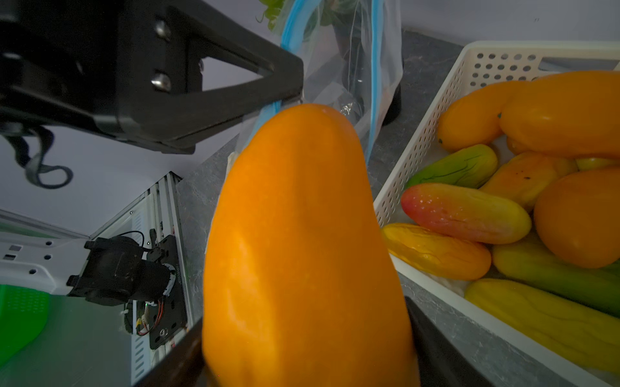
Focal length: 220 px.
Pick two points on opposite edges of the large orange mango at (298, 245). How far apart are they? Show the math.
Real span: about 5.6 cm
Edges: (207, 245), (386, 245)
Span in pixels = 386 - 207 = 179 px
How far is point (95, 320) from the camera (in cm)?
46.5
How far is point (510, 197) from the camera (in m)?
0.236
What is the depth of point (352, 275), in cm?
6.1
